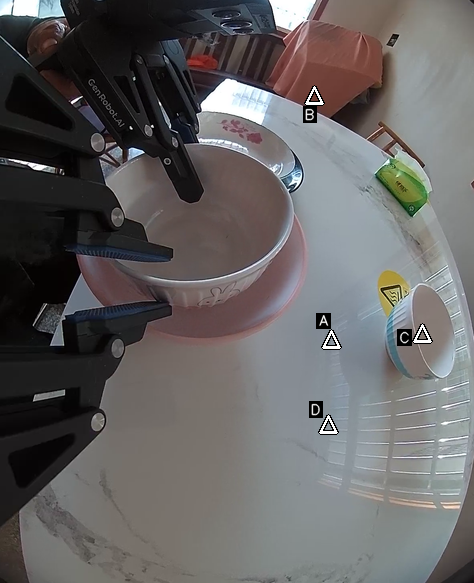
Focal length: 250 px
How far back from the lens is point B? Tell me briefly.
Looking through the camera, point B is about 156.3 cm away.
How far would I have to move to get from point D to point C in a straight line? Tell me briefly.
The actual distance between point D and point C is close to 17.9 cm.
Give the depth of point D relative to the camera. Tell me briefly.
In this image, the depth of point D is roughly 19.4 cm.
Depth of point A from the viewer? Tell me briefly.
The estimated depth of point A from the camera is 23.4 cm.
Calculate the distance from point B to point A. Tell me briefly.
The 3D distance between point B and point A comes to 227.2 cm.
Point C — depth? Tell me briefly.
The estimated depth of point C from the camera is 25.1 cm.
